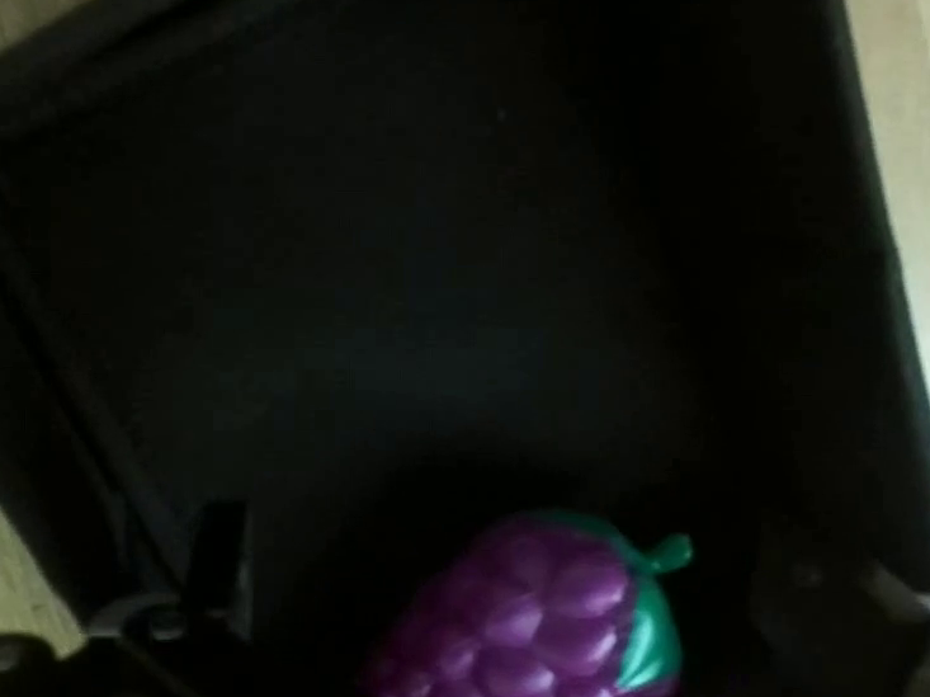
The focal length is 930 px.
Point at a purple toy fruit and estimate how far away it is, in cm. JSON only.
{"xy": [529, 653], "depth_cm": 17.8}
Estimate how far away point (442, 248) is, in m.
0.194
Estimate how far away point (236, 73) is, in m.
0.175
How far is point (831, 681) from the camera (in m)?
0.137
